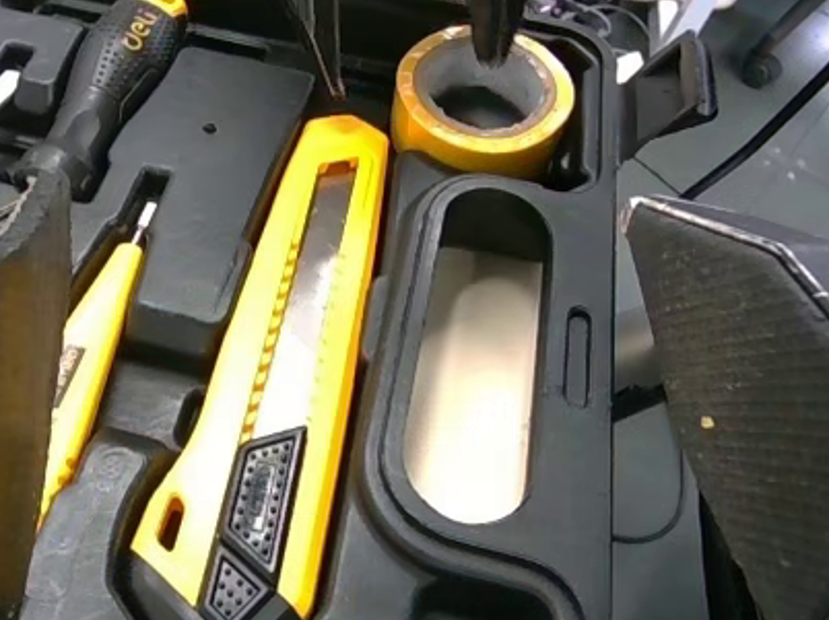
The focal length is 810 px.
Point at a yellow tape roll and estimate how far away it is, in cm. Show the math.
Pixel: (442, 77)
Endpoints: (397, 86), (567, 116)
Size in the image = sqrt((567 - 397)^2 + (116 - 86)^2) = 173 px
Real size: about 4.5 cm
Depth = focal length * real size / size in the image = 810 * 4.5 / 173 = 21.1 cm
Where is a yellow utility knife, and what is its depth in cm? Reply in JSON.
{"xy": [236, 522], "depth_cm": 15.1}
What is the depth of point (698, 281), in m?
0.085
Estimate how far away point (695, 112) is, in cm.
19.5
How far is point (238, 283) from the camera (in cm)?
18.6
